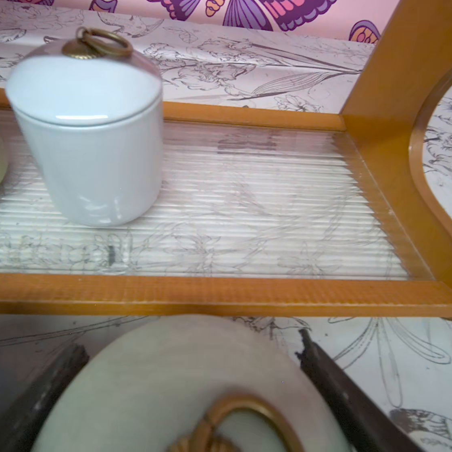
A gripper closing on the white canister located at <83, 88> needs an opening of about 7 centimeters.
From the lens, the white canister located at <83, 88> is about 12 centimeters away.
